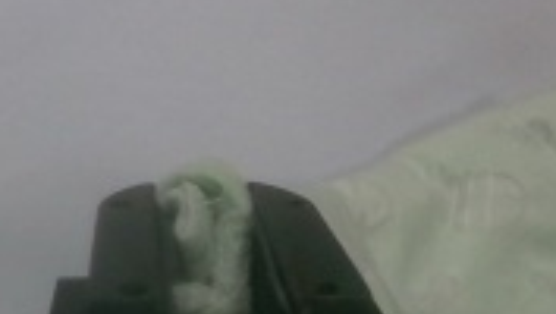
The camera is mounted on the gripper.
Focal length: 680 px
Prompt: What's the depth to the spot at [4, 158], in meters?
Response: That's 0.168 meters.

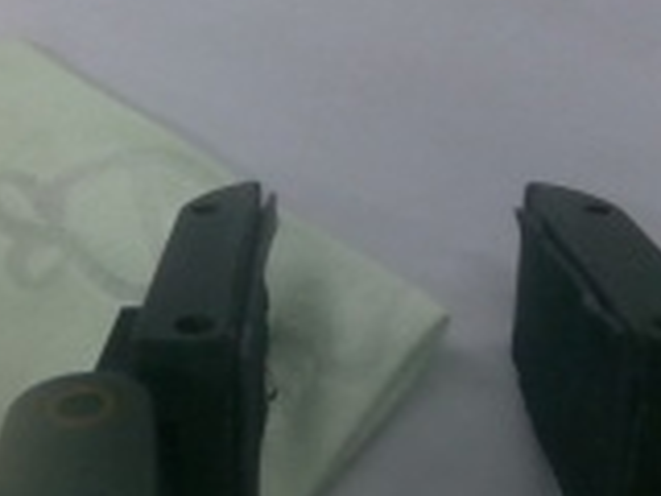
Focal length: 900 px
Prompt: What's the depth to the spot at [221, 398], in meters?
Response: That's 0.069 meters.

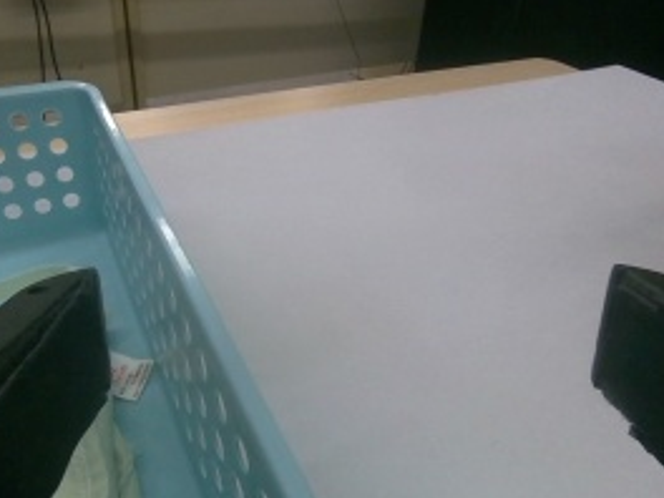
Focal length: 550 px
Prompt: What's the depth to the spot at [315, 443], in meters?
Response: That's 0.214 meters.

